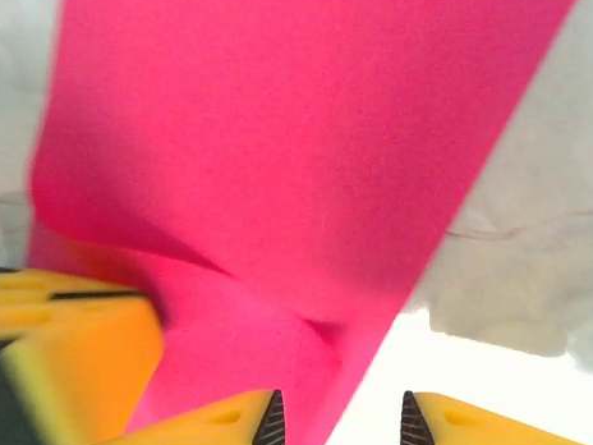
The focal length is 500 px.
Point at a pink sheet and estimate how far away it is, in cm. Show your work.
Pixel: (284, 96)
Opposite edges: (65, 1), (452, 215)
Span in pixels = √((452 - 65)² + (215 - 1)²) = 442 px
Real span ≈ 9.3 cm
Distance = focal length · real span / span in pixels = 500 · 9.3 / 442 = 10.5 cm
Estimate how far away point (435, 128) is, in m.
0.093
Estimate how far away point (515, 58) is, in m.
0.086
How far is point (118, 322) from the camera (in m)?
0.110
